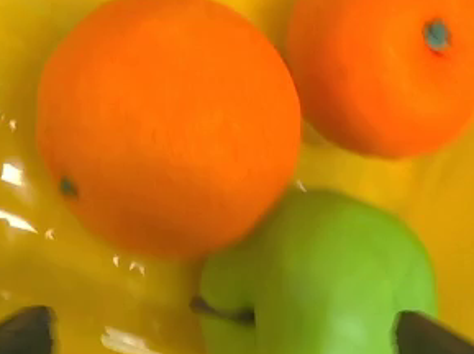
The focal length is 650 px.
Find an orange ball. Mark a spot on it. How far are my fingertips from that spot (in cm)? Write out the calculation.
Where the fingertips would meet: at (222, 324), depth ≈ 14.9 cm
Orange ball: at (169, 105), depth ≈ 15.9 cm
Forward = object depth - fingertip depth = 15.9 - 14.9 = 1.0 cm
Right of the fingertips ≈ -1.3 cm
Down from the fingertips ≈ -5.3 cm
Straight-line distance = sqrt(forward^2 + right^2 + down^2) = sqrt(1.0^2 + (-1.3)^2 + (-5.3)^2) = 5.5 cm
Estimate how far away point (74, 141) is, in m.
0.162
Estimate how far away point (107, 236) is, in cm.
18.2
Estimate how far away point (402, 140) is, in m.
0.213
